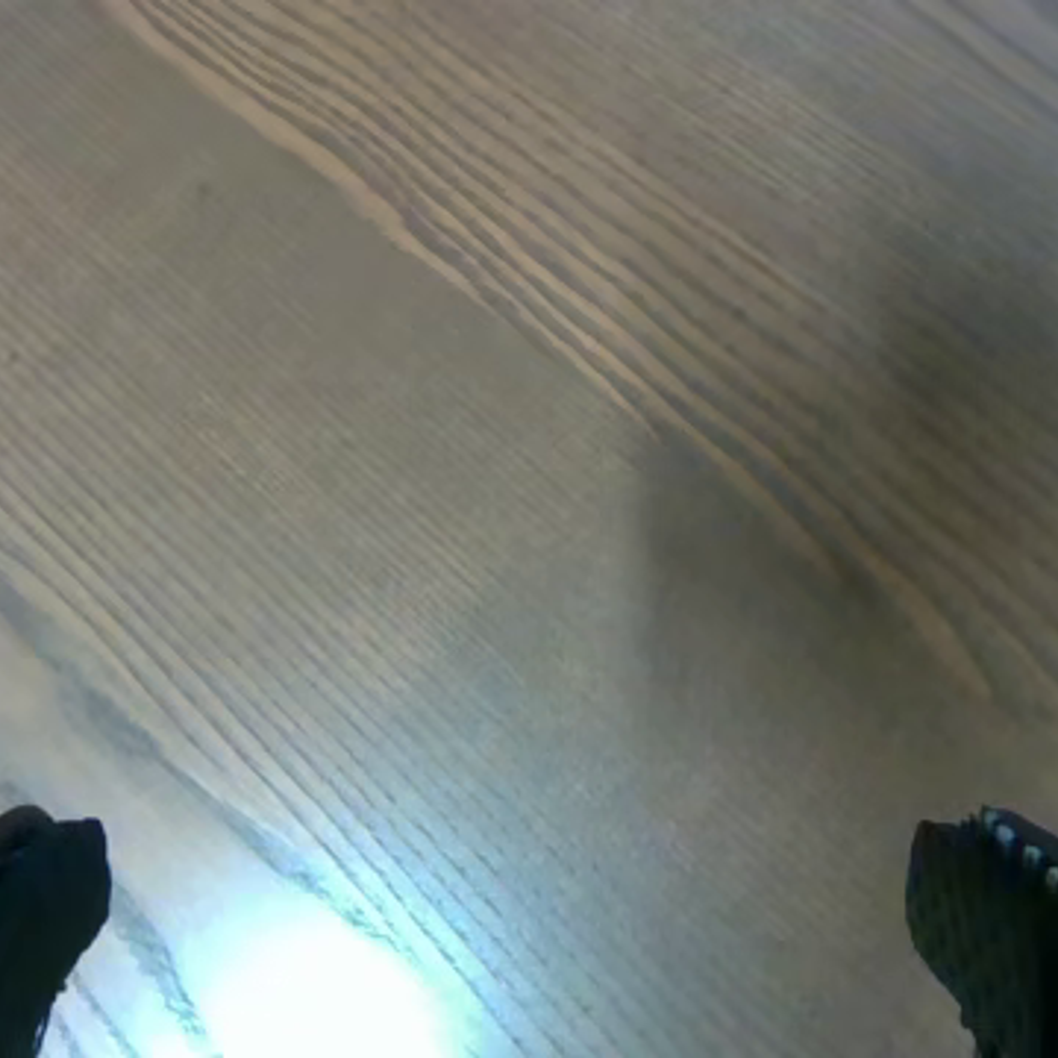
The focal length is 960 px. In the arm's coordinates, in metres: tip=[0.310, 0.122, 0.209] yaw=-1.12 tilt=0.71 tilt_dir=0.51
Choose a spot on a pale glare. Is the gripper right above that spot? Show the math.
Pale glare: at (318, 994)
Spot straight below the gripper: (539, 804)
Offset right in the picture ≈ -0.069 m
Offset up in the picture ≈ -0.059 m
Picture right, in the arm's axes = (cos(yaw), sin(yaw)) = (cos(-1.12), sin(-1.12)) = (0.436, -0.900)
Picture up, in the arm's axes = (-sin(yaw), cos(yaw)) = (0.900, 0.436)
Move = offset right × picture right + offset up × picture up = -0.069 × (0.436, -0.900) + (-0.059) × (0.900, 0.436) = (-0.083, 0.036) m
Goal = tip + move = (0.310, 0.122) + (-0.083, 0.036) = (0.227, 0.158) m
Length of the move = √((-0.083)² + 0.036²) = 0.090 m
Lined up (within 0.02 m)? 0.090 ≥ 0.02, so no
